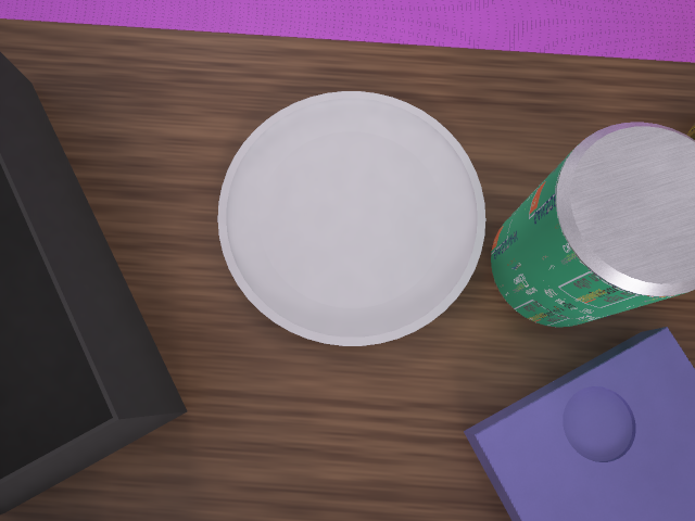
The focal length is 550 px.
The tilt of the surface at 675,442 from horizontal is 0 deg.
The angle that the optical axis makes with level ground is 76 deg.
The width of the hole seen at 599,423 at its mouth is 0.037 m.
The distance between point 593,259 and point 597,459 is 0.123 m.
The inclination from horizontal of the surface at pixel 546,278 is 90 deg.
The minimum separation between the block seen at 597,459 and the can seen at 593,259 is 0.020 m.
